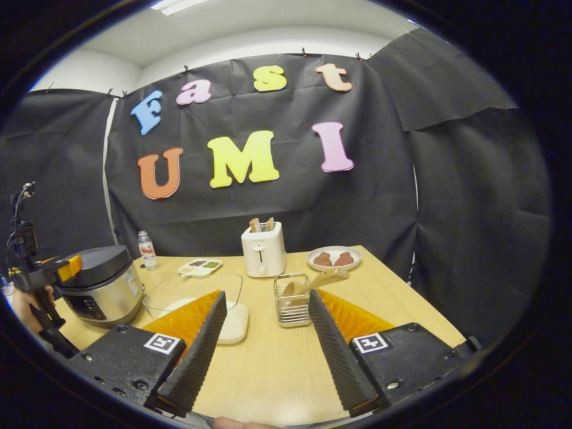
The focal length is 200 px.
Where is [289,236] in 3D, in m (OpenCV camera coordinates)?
(0.017, 0.122, 0.954)

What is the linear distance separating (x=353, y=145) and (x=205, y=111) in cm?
83.9

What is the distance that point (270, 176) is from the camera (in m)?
0.936

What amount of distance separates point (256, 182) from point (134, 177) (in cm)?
75.2

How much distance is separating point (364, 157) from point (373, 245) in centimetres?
52.3

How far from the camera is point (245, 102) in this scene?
88.7 cm

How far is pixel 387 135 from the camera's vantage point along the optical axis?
2.881 ft

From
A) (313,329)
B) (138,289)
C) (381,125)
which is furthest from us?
(381,125)

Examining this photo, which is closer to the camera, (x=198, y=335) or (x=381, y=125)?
(x=198, y=335)

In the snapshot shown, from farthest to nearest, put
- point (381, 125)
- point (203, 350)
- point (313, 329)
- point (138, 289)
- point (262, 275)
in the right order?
point (381, 125), point (262, 275), point (138, 289), point (313, 329), point (203, 350)

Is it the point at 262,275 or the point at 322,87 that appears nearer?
the point at 262,275

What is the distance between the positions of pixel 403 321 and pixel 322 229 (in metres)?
0.690

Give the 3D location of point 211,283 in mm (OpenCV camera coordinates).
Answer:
(-240, 257, 562)

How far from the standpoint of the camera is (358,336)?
0.252 ft

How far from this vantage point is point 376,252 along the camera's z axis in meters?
0.963

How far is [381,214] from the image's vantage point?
93.8 cm

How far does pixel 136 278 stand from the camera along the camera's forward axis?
1.276ft

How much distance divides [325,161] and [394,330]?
0.930m

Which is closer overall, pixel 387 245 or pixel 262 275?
pixel 262 275

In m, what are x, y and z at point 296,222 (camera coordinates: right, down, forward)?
(0.052, 0.044, 0.948)

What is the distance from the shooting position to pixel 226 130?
0.907 metres

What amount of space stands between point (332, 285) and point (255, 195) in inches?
24.26

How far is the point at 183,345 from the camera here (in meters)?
0.059
